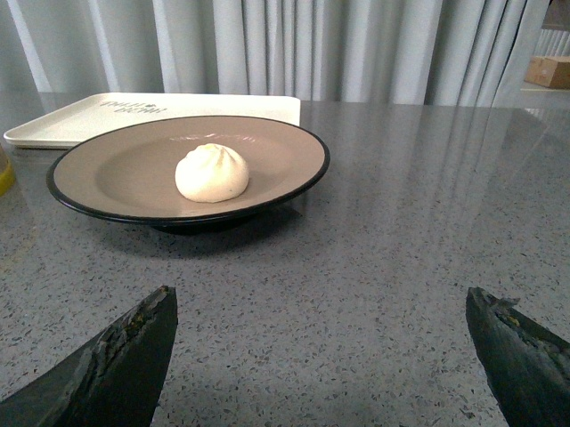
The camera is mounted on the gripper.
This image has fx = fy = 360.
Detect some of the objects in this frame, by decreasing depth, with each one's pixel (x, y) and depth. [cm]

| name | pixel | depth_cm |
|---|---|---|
| white curtain | [476, 52] | 61.6 |
| cream plastic tray | [69, 126] | 51.8 |
| yellow round object | [7, 178] | 35.0 |
| brown plate | [126, 174] | 32.4 |

